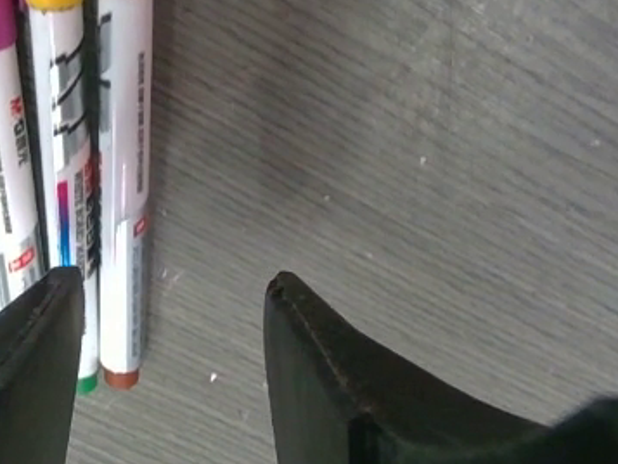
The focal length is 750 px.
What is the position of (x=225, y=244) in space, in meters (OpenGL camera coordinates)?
(-0.019, -0.003, -0.169)

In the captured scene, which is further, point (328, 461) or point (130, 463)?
point (130, 463)

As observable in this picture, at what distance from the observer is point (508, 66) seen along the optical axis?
0.482 feet

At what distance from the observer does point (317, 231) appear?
168 mm

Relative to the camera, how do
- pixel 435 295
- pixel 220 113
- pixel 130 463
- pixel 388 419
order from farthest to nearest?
pixel 130 463 → pixel 435 295 → pixel 220 113 → pixel 388 419

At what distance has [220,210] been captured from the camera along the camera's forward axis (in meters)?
0.164

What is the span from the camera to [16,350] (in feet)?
0.308

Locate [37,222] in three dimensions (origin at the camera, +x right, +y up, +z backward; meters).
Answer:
(-0.060, 0.002, -0.158)

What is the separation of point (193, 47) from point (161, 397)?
3.86 inches

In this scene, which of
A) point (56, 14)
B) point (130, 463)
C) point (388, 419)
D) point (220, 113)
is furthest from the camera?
point (130, 463)

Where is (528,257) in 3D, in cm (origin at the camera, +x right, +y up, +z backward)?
(4.7, -0.5, -17.3)

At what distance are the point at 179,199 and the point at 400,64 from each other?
5.4cm

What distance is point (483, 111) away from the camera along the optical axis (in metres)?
0.152

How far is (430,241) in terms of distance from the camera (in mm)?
170

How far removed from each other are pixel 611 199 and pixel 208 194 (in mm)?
83

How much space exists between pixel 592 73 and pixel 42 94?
4.10 inches

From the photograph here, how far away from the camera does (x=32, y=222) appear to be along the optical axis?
155mm

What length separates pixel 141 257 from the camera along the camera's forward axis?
161mm

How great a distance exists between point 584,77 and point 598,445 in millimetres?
123

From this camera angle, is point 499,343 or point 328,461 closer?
point 328,461

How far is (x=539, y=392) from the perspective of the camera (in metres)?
0.196

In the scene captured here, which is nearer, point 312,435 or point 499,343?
point 312,435

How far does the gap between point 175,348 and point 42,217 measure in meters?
0.049
